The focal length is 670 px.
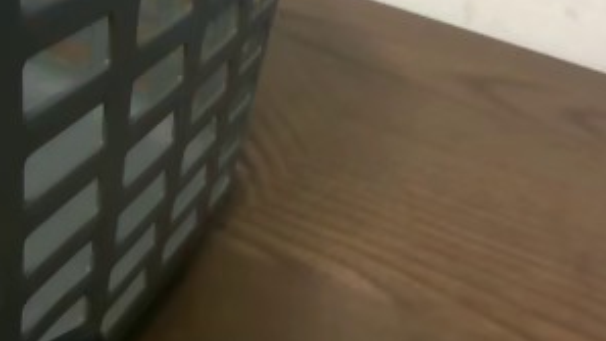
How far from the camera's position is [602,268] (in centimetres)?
36.2

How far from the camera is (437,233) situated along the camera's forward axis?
368 mm

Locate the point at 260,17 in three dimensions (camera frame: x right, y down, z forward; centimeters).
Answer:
(-1.5, -5.9, 25.8)

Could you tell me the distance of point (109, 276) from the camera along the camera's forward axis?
233 mm

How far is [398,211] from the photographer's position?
0.380 metres

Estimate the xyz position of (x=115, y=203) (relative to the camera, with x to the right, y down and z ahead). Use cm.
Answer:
(-5.5, 0.9, 21.2)

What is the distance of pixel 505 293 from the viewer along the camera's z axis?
0.338 metres

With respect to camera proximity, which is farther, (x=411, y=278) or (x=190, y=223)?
(x=411, y=278)

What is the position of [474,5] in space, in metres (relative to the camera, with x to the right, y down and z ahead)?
(0.156, -0.150, 0.581)

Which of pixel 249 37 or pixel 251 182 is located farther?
pixel 251 182

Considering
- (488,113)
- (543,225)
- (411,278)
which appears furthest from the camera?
(488,113)

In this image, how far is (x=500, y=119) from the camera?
0.476 metres

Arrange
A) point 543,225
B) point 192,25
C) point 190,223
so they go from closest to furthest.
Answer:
point 192,25, point 190,223, point 543,225

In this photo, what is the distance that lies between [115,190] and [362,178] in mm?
212

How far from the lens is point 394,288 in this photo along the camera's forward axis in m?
0.333

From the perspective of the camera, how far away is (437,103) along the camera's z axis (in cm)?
47.9

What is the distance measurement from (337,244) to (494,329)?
0.092 meters

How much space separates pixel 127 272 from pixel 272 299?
85 mm

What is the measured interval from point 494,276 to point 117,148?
22.3 cm

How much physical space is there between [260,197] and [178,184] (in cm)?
12.3

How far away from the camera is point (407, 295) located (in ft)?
1.088

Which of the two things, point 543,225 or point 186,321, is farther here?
point 543,225

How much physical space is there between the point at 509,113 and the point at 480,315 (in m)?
0.207
